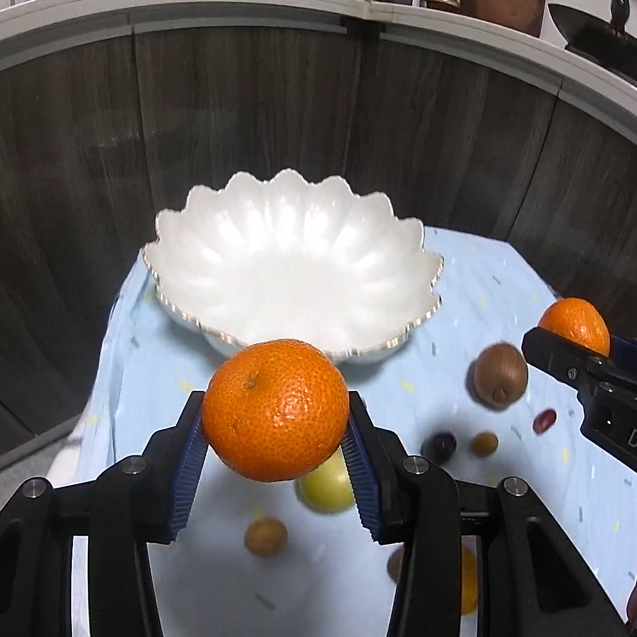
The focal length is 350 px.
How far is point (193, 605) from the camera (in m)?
0.159
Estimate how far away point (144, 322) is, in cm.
31.3
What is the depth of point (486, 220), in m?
0.509
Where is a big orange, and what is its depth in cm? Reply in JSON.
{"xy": [276, 405], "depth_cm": 8.9}
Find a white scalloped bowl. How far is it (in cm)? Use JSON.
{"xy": [320, 265], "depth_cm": 38.9}
